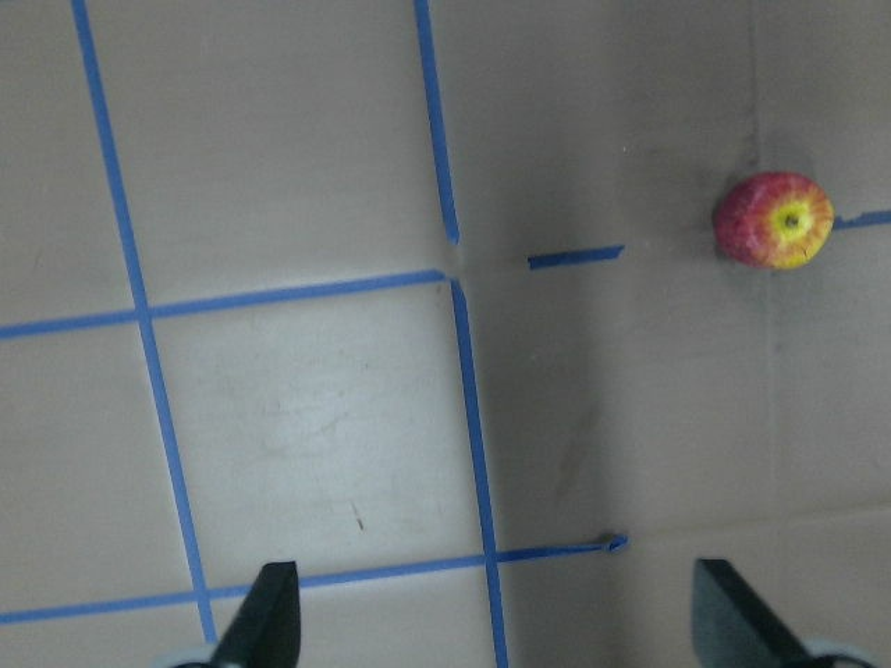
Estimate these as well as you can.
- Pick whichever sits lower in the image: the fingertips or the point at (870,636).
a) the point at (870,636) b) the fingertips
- a
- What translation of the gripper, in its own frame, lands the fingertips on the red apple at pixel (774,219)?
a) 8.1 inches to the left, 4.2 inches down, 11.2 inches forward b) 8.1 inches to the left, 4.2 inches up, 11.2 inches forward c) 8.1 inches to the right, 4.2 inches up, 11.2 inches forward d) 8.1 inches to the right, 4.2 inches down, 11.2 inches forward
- c
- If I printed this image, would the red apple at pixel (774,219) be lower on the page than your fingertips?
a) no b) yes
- a
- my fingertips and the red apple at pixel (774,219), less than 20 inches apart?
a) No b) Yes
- b
